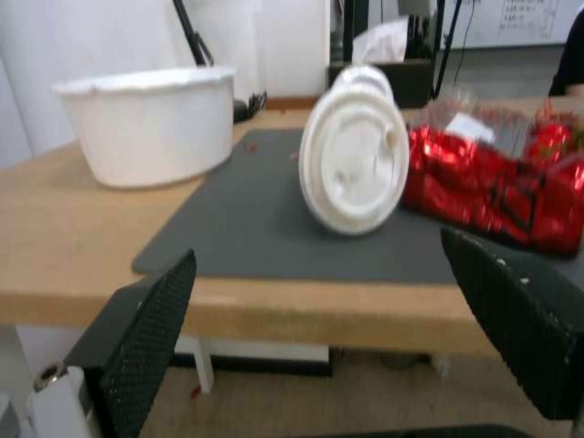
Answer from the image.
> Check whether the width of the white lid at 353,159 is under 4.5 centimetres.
No
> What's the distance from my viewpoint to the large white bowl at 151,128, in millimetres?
329 millimetres
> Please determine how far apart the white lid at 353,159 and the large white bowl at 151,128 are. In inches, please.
9.2 inches
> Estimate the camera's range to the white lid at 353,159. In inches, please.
8.8 inches
